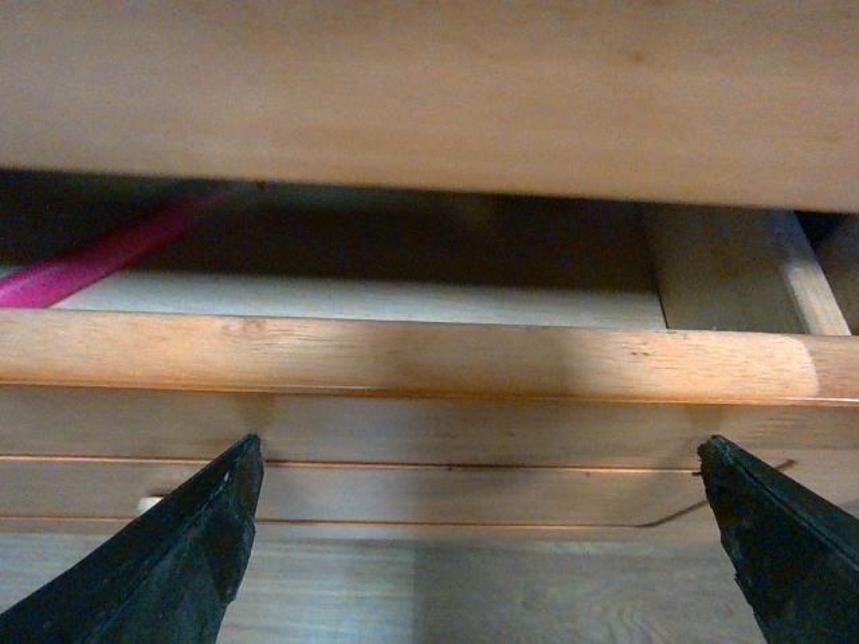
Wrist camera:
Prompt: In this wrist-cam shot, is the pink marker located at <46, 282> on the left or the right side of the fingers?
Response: left

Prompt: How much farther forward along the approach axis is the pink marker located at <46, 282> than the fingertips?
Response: 10.2 cm

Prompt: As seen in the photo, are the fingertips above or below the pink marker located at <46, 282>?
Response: below

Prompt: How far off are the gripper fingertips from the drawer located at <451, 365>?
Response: 2.4 cm

